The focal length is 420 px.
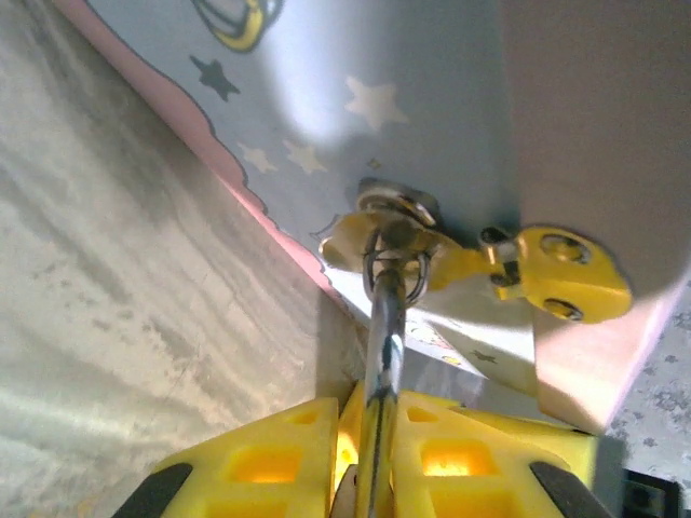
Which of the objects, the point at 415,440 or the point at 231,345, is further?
the point at 231,345

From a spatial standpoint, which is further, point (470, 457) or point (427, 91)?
point (470, 457)

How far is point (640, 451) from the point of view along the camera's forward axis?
498 millimetres

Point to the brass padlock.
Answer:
[374, 232]

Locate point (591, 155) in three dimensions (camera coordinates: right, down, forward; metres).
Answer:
(0.021, -0.009, 0.036)

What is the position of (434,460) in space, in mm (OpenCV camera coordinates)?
(15, 33, 69)

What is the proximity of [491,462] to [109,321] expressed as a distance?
6.9cm

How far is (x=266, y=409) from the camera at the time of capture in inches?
4.78

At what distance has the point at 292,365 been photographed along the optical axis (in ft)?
0.415

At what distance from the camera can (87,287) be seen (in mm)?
70

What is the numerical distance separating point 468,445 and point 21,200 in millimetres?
78

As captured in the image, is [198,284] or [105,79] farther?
[198,284]

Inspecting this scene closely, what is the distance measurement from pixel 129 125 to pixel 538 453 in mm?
83

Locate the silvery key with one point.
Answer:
(380, 345)

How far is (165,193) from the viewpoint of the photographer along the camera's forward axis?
0.078 meters

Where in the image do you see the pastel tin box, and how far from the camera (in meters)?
(432, 97), 0.039 meters

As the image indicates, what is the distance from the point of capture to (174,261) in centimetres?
8.3

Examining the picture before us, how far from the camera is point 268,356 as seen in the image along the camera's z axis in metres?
0.116

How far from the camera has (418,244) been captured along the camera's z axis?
0.062m

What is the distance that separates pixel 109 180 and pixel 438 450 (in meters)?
0.070
